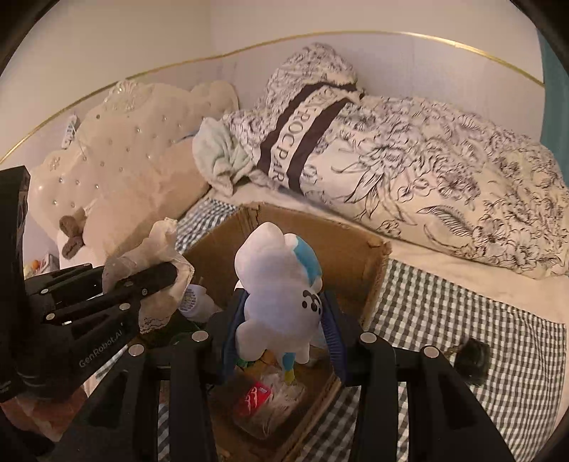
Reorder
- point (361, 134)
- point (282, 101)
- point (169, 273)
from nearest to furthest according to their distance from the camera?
point (169, 273)
point (361, 134)
point (282, 101)

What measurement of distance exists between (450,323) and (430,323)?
0.044 metres

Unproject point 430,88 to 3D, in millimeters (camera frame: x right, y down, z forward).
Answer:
(677, -699, 666)

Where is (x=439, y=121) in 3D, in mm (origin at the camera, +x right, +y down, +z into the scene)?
(409, -308, 408)

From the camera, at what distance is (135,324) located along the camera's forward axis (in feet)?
0.302

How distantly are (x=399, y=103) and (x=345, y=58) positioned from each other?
1.913 ft

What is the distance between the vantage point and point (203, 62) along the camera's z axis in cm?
112.4

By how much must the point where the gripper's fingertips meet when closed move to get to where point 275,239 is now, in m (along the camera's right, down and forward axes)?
(-0.005, -0.036, -0.021)

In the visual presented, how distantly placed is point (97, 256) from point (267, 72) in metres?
1.392

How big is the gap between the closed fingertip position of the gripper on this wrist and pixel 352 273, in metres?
0.197

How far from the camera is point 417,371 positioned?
58mm

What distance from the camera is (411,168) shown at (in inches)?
14.79

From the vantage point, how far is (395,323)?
0.987 feet

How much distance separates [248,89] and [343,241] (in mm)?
1518

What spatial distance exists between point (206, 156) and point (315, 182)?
1.249 ft

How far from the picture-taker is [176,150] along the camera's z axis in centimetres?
67.4

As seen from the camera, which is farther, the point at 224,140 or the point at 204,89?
the point at 204,89

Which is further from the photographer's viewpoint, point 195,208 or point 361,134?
point 195,208

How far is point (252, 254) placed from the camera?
104 mm

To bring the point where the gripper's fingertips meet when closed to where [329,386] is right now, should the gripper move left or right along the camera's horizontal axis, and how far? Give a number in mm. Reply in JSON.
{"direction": "right", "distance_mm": 33}

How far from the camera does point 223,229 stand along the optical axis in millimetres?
307

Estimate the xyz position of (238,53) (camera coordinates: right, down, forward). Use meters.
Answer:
(-0.324, -1.320, 1.121)

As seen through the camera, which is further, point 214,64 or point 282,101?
point 214,64

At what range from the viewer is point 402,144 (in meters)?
0.388

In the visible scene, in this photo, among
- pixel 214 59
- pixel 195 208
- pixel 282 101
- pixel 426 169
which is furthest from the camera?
pixel 214 59

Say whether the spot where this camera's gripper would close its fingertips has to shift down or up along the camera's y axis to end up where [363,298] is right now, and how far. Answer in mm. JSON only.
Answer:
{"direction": "down", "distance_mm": 58}

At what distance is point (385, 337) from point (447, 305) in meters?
0.141
